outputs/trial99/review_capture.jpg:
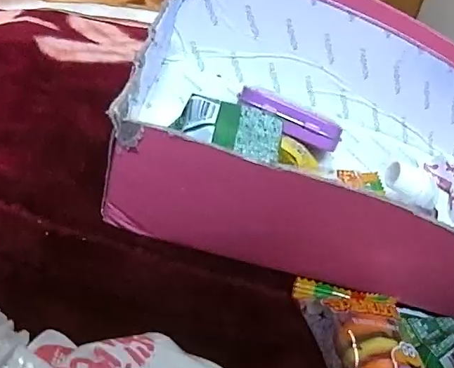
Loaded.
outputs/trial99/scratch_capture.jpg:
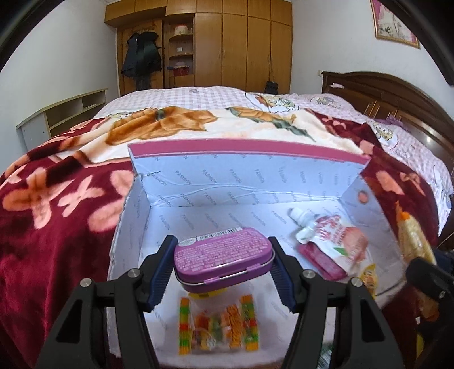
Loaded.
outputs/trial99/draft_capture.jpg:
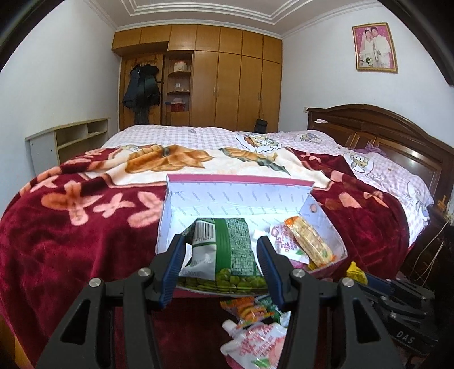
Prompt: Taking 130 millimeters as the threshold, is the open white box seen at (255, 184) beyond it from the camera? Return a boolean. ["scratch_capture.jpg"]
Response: True

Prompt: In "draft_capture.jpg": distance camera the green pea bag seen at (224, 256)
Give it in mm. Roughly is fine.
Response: 95 millimeters.

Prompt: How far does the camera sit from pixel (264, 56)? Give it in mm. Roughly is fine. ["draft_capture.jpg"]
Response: 2337 millimeters.

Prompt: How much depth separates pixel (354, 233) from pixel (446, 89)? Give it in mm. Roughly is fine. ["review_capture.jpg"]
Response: 134 millimeters.

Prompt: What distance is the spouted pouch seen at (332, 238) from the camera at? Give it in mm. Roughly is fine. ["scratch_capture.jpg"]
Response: 139 millimeters.

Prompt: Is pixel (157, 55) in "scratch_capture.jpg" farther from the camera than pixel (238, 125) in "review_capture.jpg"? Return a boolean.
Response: True

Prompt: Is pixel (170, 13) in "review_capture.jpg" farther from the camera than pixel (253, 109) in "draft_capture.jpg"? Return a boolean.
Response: False

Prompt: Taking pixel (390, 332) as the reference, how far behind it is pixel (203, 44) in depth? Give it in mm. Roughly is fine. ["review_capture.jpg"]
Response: 131 millimeters.

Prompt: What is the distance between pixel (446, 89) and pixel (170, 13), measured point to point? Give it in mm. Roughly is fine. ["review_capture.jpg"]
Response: 197 millimeters.

